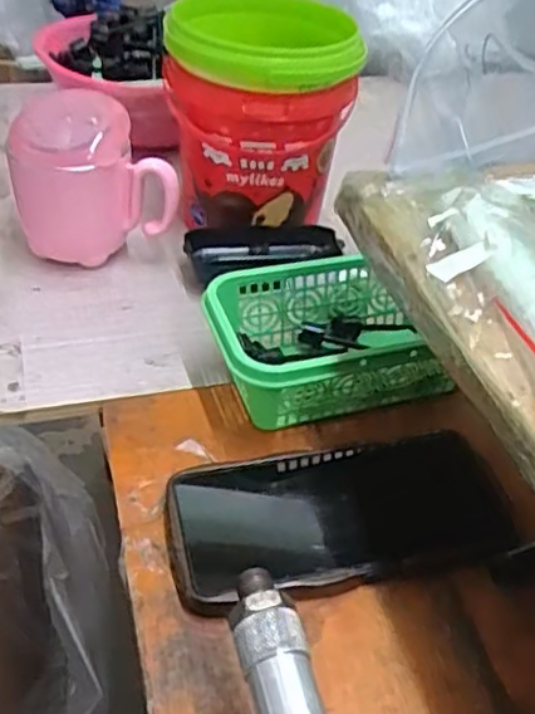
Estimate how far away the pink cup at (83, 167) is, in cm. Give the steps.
Endpoints: (89, 89), (89, 268)
True span ≈ 12.4 cm
Apparent span = 268 - 89 = 179 px
Focal length ≈ 760 px
Distance = focal length × true span / apparent span = 760 × 12.4 / 179 = 52.6 cm
